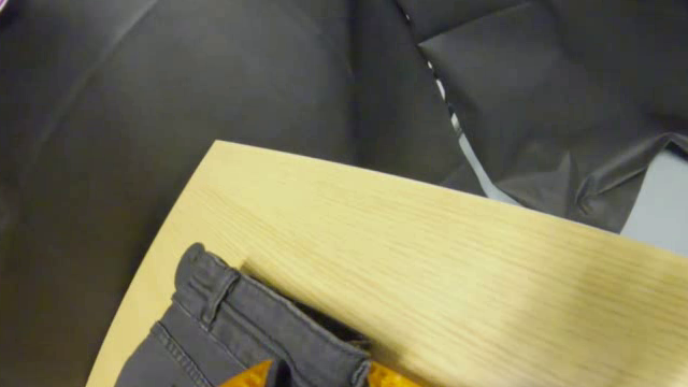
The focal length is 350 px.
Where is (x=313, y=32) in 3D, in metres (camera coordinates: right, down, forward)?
(-0.037, -0.258, 0.438)

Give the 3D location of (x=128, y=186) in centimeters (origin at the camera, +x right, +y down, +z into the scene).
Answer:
(-26.4, -1.5, 36.8)

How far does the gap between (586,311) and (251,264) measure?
0.705 ft

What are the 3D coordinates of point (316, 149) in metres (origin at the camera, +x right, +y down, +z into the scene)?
(-0.039, -0.072, 0.494)

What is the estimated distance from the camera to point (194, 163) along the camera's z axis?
41.4 cm

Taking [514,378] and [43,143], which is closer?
[514,378]

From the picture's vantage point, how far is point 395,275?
0.554 feet

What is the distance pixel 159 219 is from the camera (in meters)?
0.405

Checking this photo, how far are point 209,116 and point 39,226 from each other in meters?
0.271

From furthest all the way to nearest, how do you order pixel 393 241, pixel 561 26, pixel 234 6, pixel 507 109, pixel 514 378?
pixel 507 109 → pixel 561 26 → pixel 234 6 → pixel 393 241 → pixel 514 378

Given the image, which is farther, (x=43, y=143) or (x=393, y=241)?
(x=43, y=143)

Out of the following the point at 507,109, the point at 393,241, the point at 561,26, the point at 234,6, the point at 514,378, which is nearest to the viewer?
the point at 514,378

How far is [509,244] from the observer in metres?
0.144

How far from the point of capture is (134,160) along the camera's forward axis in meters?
0.366

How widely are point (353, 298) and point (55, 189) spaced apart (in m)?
0.377

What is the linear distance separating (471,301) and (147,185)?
395 millimetres

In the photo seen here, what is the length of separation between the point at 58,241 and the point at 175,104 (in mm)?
246

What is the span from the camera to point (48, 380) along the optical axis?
0.998 feet

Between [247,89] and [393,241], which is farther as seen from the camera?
[247,89]

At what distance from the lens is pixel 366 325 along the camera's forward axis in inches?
6.37

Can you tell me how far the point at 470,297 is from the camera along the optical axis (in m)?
0.140

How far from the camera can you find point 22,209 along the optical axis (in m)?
0.280

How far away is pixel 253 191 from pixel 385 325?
0.187 meters
